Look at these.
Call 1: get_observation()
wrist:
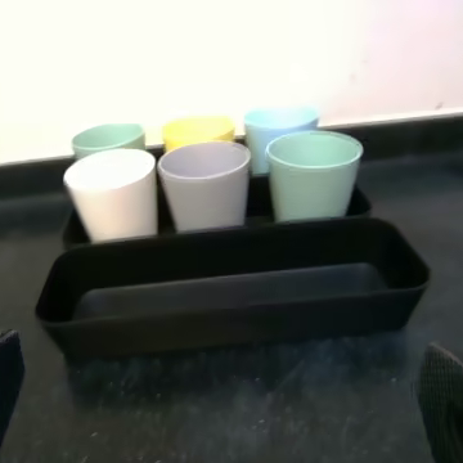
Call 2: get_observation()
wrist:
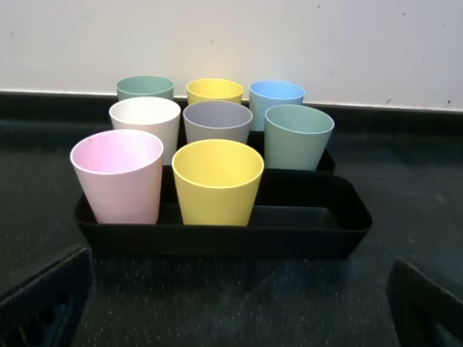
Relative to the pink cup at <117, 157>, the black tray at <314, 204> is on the right in the image.
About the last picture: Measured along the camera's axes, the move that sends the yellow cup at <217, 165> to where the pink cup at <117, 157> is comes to 3.6 in to the left, 0.3 in up and 0.3 in back.
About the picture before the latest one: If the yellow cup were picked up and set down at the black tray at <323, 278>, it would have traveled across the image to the right.
